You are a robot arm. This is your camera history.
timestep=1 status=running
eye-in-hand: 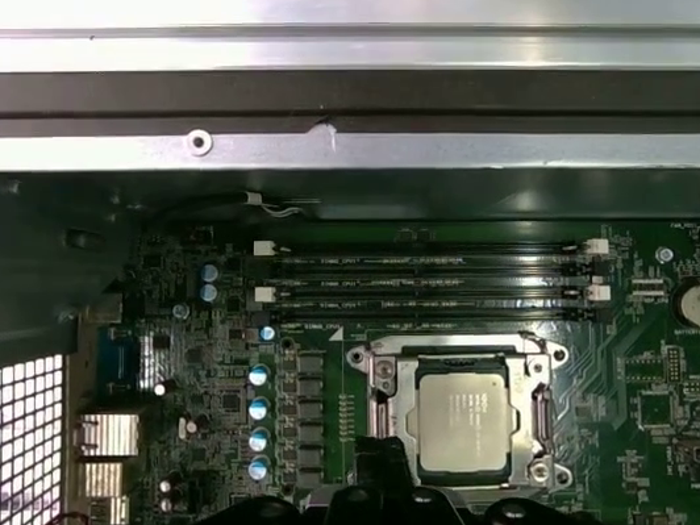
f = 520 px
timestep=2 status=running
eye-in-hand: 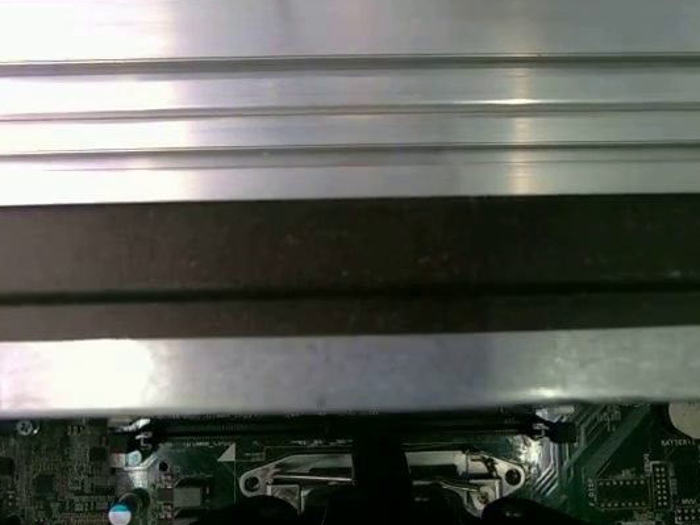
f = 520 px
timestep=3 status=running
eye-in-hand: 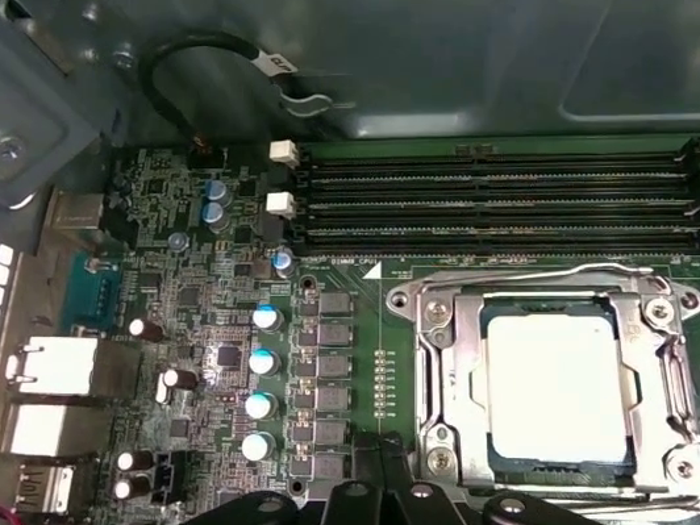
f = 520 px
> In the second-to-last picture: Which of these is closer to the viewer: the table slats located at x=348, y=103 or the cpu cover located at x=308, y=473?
cpu cover
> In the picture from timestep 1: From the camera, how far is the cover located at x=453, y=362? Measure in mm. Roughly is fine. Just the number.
238
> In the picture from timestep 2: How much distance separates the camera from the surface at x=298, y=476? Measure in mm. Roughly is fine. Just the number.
187
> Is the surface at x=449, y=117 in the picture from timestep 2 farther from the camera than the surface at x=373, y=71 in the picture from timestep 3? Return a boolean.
True
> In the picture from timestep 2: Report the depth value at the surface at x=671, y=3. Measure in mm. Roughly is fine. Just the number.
226
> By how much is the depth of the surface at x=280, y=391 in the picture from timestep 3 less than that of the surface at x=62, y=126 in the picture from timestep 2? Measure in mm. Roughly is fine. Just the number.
48
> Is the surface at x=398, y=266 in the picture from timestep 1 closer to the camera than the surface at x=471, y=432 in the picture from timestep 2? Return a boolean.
False
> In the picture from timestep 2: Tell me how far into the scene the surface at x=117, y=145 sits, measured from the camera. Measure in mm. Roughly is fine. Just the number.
220
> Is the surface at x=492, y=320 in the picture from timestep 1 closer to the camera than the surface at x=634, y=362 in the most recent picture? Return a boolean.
False
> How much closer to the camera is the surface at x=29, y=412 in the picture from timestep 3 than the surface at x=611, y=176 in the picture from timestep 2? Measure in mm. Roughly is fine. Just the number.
71
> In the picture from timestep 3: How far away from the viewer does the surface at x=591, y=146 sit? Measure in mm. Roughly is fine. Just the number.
187
